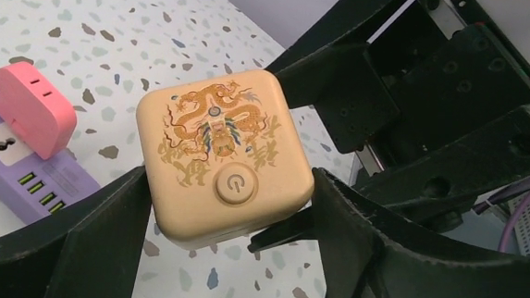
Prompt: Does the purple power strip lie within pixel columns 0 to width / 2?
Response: yes

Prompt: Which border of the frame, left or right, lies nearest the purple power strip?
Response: left

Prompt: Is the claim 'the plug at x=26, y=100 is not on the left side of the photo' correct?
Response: no

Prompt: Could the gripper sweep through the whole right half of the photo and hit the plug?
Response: no

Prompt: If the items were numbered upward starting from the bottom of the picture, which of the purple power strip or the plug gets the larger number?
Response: the plug

